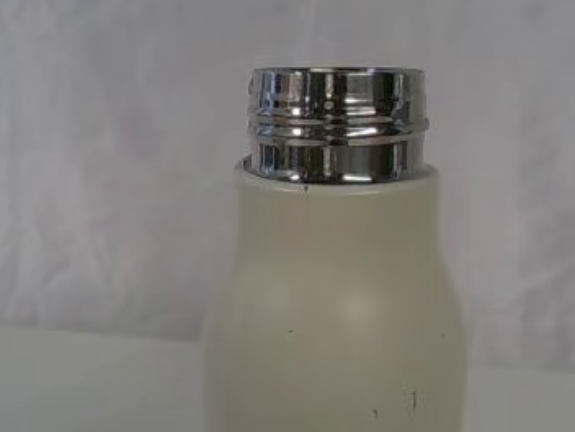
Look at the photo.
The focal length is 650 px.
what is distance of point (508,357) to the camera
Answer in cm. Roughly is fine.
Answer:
55 centimeters
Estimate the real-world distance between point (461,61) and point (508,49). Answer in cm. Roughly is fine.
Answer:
4 centimeters
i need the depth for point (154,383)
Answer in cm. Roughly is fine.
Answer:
48 centimeters
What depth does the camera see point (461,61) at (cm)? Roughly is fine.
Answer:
50 centimeters
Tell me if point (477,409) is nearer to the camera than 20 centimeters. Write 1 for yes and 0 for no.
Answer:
0
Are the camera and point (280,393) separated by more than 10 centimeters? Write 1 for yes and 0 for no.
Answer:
1
